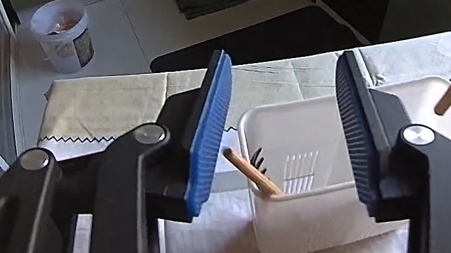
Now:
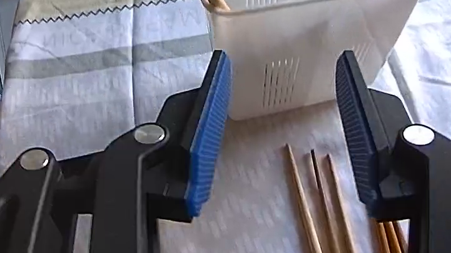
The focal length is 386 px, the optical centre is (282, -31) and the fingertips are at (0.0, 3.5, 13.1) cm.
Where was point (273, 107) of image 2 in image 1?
[308, 246]
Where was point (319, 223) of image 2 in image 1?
out of view
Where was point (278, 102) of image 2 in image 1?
[313, 241]
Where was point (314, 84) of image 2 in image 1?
[351, 231]
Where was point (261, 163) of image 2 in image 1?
out of view
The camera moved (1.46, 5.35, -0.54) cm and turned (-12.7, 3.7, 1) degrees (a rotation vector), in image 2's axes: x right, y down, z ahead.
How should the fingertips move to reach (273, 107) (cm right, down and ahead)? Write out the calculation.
In image 1: (308, 246)
Lens distortion: too large to triangulate
Depth by eye ≈ 30.6 cm
Right of the camera ≈ -0.7 cm
Down from the camera ≈ 11.5 cm
Offset = (right, down, depth) - fingertips = (-0.7, 11.5, 30.6) - (0.0, 3.5, 13.1) = (-0.7, 8.0, 17.5) cm
If I closed now, would that point be between the fingertips? no
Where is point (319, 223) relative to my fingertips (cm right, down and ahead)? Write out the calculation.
In image 1: out of view, so can't triangulate
Depth by eye ≈ 24.9 cm
Right of the camera ≈ 2.9 cm
Down from the camera ≈ 19.6 cm
Offset = (right, down, depth) - fingertips = (2.9, 19.6, 24.9) - (0.0, 3.5, 13.1) = (2.9, 16.1, 11.8) cm
If I closed now, would that point be between the fingertips? no
